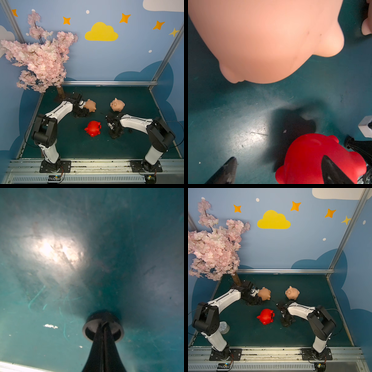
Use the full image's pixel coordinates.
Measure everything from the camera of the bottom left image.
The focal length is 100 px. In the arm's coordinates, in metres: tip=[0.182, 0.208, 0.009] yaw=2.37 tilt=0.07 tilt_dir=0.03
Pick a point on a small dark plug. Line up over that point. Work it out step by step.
Small dark plug: pixel (92, 326)
Spot straight below the gripper: (101, 328)
Offset right in the image ≈ -0.008 m
Offset up in the image ≈ 0.008 m
Image right, in the arm's axes = (cos(yaw), sin(yaw)) = (cos(2.37), sin(2.37)) = (-0.717, 0.697)
Image up, in the arm's axes = (-sin(yaw), cos(yaw)) = (-0.697, -0.717)
Move = offset right × image right + offset up × image up = -0.008 × (-0.717, 0.697) + 0.008 × (-0.697, -0.717) = (0.000, -0.011) m
Goal = tip + move = (0.182, 0.208) + (0.000, -0.011) = (0.182, 0.197) m
Length of the move = √(0.000² + (-0.011)²) = 0.011 m
Already lined up (within 0.02 m)? 0.011 < 0.02, so yes
